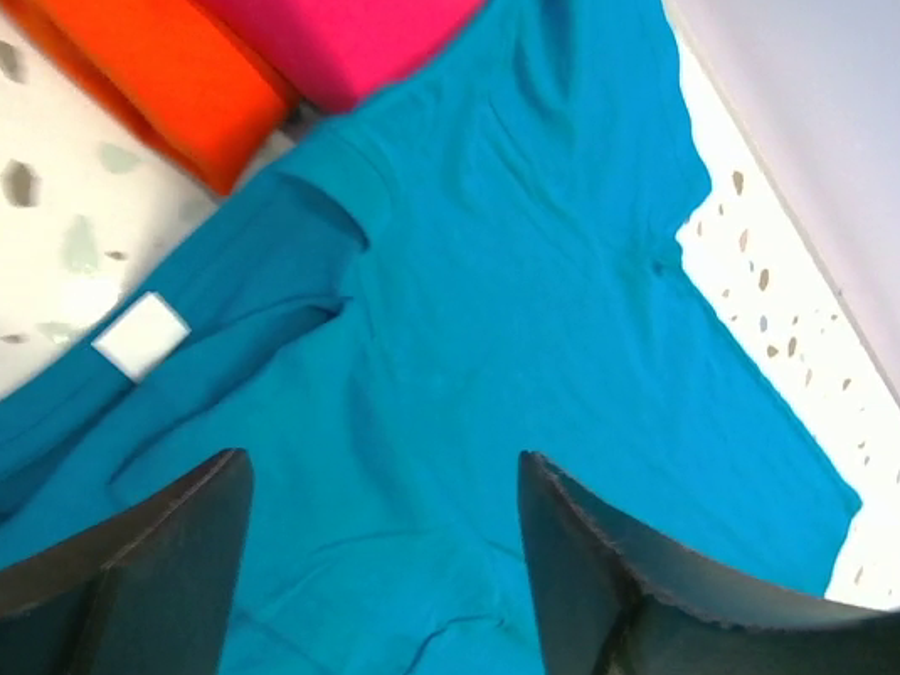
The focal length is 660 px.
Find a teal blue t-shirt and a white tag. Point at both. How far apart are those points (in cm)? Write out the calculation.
Teal blue t-shirt: pixel (446, 290), depth ≈ 30.5 cm
White tag: pixel (147, 332), depth ≈ 22.6 cm
Difference across the image ≈ 10.9 cm
Depth difference = 30.5 - 22.6 = 7.9 cm
Distance = sqrt(difference across the image^2 + depth difference^2) = sqrt(10.9^2 + 7.9^2) = 13.5 cm
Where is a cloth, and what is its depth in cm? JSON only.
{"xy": [165, 68], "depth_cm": 20.4}
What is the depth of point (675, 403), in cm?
41.8
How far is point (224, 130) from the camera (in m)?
0.22
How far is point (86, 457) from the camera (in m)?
0.22
